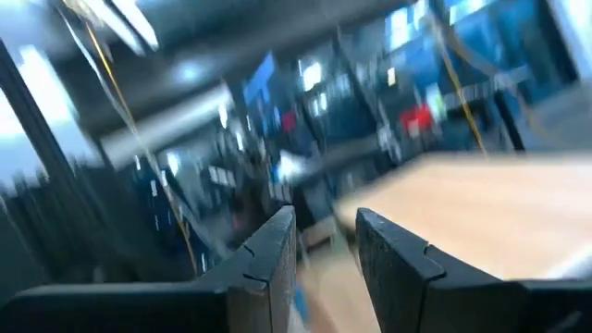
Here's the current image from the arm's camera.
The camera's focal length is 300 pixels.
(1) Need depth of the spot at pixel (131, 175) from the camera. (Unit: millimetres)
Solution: 3331 mm
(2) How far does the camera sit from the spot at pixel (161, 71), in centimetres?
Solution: 333.7 cm
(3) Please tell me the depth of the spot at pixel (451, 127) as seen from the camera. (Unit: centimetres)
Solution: 297.0 cm
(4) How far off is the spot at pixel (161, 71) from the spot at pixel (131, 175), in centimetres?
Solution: 121.2 cm
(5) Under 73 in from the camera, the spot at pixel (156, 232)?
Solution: No
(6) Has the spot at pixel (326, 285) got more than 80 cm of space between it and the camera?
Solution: No
